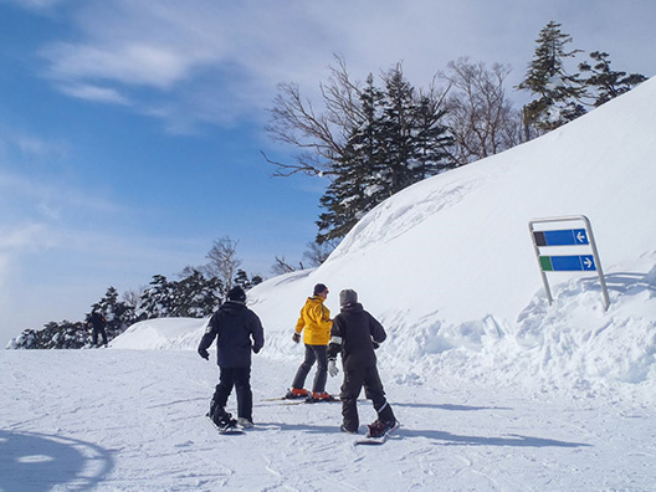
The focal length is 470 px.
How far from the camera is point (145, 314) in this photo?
5820 centimetres

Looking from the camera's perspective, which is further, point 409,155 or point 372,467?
point 409,155

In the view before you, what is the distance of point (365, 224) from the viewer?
69.2ft

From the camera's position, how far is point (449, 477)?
3752 mm

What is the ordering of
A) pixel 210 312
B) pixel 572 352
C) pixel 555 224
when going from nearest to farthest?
pixel 572 352
pixel 555 224
pixel 210 312

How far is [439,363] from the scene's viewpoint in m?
8.33

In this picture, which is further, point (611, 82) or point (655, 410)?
point (611, 82)

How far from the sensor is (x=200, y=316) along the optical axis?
48.2 metres

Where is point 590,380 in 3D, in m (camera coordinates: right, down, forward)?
(3.55, 1.82, 6.19)

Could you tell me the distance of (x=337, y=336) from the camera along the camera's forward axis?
5209 mm

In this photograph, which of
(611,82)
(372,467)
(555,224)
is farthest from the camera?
(611,82)

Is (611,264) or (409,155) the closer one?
(611,264)

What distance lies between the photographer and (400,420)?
5654mm

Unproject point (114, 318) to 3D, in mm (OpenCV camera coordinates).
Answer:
(-25698, 8779, 58296)

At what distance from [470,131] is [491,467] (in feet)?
128

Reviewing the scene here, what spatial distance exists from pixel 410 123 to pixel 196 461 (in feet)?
108

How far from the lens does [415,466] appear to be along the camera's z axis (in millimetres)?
4049

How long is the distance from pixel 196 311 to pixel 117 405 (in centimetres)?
4336

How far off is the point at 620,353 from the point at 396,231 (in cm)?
1239

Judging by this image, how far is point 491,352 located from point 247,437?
457 centimetres

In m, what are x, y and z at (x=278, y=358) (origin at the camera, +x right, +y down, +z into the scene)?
(-1.29, 2.99, 12.58)

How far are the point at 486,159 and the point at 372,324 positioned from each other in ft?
55.0

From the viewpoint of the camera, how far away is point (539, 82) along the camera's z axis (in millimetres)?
33533
